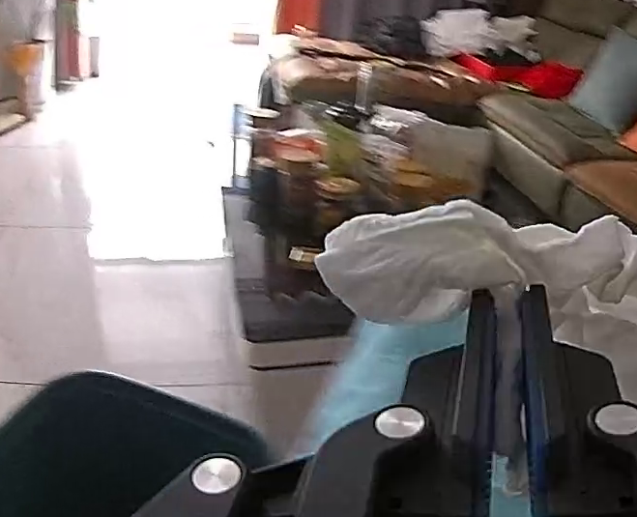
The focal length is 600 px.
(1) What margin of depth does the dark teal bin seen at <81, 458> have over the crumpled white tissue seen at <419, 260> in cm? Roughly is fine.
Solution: 29 cm.
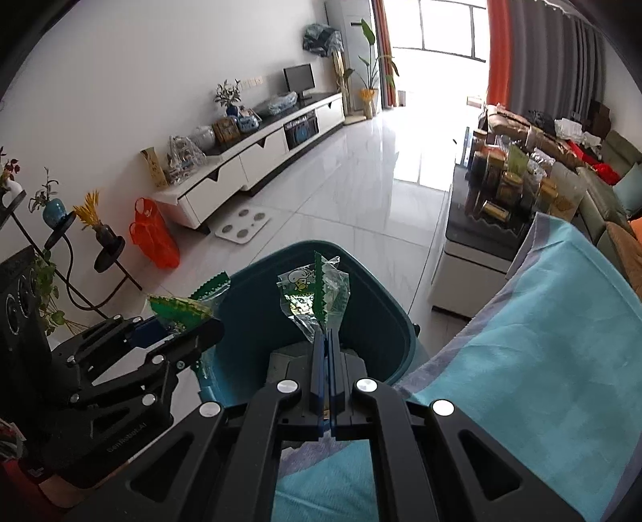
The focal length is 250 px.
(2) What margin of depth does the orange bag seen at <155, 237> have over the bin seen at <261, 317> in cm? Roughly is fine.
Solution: 81 cm.
